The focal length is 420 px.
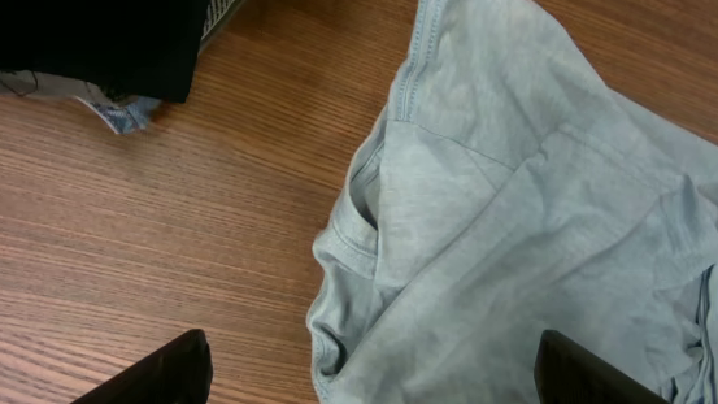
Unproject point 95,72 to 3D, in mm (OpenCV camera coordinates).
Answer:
(-72, -35, 117)

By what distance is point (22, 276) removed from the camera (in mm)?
219

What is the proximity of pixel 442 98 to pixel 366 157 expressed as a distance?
0.179 ft

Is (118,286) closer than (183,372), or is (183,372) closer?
(183,372)

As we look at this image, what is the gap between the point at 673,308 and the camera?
0.841ft

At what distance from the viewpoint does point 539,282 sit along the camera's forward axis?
0.25 metres

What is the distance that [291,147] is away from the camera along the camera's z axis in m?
0.23

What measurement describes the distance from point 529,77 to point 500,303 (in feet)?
0.43

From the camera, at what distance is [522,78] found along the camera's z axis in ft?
0.78

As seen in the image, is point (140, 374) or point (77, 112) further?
point (77, 112)

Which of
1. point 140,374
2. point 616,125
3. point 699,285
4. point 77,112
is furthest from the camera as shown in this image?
point 699,285

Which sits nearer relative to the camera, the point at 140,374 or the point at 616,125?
the point at 140,374

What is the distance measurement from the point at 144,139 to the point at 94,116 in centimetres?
2.6

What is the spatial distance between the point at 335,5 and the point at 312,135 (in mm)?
70

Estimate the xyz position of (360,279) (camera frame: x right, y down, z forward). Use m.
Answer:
(0.001, 0.043, 0.235)

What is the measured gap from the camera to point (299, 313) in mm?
237

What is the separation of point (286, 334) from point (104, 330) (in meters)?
0.10

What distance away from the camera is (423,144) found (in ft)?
0.77

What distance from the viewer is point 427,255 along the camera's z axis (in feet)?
0.78

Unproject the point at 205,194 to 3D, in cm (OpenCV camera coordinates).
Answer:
(-8.0, -0.4, 22.5)

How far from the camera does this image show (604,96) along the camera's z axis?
0.784 feet

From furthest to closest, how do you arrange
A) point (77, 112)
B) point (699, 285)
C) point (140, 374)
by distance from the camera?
1. point (699, 285)
2. point (77, 112)
3. point (140, 374)

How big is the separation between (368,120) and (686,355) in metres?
0.25
